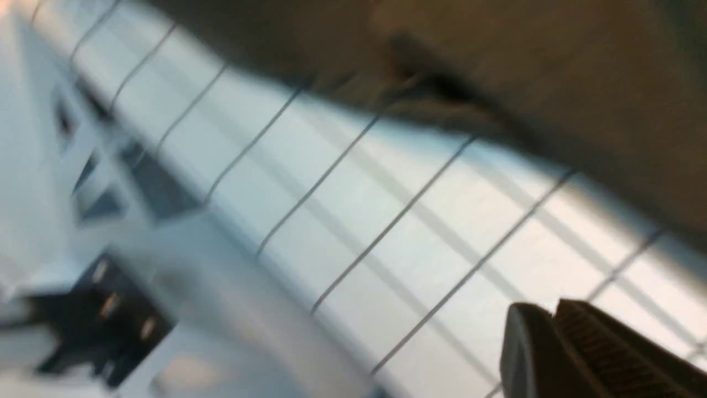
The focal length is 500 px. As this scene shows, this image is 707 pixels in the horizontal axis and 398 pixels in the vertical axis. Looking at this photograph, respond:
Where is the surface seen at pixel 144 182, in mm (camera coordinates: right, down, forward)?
(-145, -17, 335)

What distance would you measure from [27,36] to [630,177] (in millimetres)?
419

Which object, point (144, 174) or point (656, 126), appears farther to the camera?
point (144, 174)

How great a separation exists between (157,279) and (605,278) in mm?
266

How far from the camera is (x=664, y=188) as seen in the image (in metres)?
0.240

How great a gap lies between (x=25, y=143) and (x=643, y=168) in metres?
0.401

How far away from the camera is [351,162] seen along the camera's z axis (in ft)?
0.944

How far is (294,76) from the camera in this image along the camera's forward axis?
0.303m

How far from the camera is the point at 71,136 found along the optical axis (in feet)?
1.163

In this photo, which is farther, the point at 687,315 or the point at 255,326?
the point at 255,326

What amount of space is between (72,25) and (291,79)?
182 millimetres

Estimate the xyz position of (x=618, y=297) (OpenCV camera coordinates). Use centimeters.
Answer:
(12.2, 4.3, 24.2)

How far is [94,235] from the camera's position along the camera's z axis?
343 millimetres

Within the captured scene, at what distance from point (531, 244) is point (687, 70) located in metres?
0.112

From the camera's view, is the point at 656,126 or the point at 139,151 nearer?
the point at 656,126

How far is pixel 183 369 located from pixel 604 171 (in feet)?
0.895

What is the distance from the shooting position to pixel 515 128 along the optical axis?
264 mm

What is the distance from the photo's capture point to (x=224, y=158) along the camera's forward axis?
31.1cm

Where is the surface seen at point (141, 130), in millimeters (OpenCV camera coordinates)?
(-147, -51, 334)

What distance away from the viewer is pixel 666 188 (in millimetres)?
240

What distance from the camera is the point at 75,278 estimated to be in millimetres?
344
